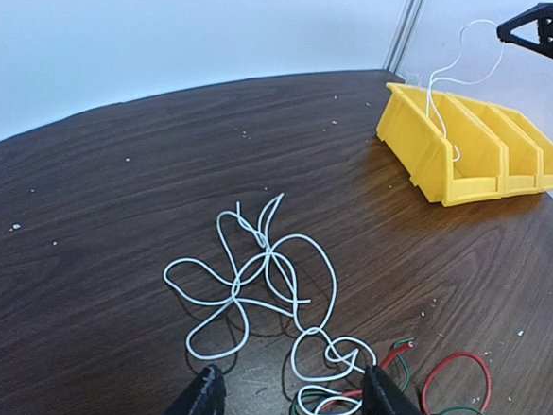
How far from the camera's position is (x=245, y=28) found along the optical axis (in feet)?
1.511

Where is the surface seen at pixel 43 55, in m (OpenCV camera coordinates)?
(-0.304, -0.199, 0.307)

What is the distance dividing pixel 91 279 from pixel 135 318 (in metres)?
0.052

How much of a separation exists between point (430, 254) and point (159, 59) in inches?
17.44

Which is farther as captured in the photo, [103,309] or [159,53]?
[159,53]

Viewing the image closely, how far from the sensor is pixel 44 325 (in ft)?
0.600

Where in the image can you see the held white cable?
[429,95]

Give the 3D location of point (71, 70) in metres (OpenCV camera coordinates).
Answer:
(-0.281, -0.188, 0.346)

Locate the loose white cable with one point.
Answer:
[263, 273]

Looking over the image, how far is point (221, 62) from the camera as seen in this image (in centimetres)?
48.3

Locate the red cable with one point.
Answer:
(488, 379)

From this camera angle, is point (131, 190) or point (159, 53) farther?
point (159, 53)

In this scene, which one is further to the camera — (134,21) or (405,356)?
(134,21)

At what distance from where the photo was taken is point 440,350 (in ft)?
0.724

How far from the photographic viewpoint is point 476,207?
36.4 centimetres

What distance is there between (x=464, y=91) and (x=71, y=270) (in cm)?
75.9

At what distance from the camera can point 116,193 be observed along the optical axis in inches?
11.16

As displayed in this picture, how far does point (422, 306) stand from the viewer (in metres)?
0.250

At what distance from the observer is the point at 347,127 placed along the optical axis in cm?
43.6

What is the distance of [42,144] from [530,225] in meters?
0.675
